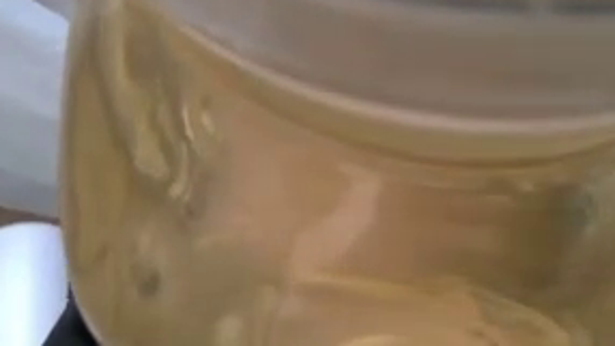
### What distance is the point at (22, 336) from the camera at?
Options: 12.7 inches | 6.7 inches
6.7 inches

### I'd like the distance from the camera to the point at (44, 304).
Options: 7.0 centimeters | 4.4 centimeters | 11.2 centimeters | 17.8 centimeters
17.8 centimeters

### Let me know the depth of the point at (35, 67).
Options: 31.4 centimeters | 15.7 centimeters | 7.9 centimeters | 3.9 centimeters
15.7 centimeters

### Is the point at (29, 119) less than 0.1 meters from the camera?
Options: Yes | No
No

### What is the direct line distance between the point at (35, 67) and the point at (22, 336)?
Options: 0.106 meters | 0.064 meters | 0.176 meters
0.064 meters

